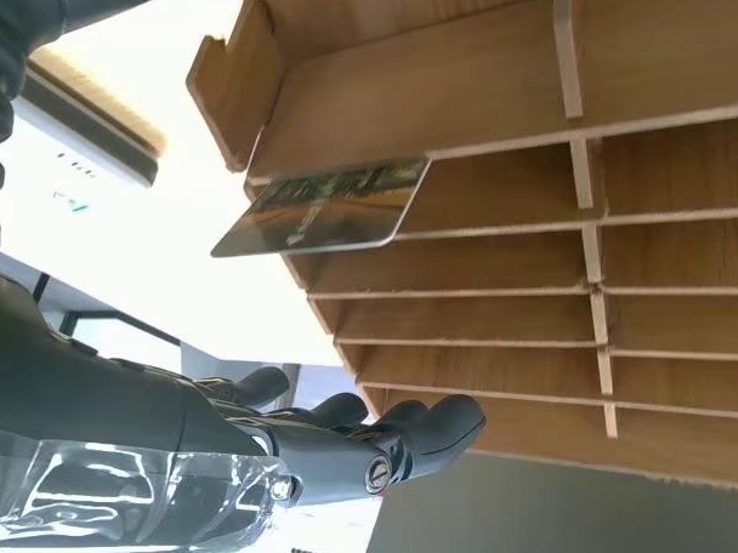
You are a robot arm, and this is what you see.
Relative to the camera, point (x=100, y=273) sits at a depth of 515 mm.
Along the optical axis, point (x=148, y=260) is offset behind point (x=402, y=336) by 265 mm.
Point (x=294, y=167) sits 160 mm from the camera.
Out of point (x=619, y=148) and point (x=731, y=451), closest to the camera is point (x=619, y=148).
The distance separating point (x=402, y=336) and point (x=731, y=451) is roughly 121 mm.
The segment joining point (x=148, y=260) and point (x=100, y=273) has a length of 89 mm.
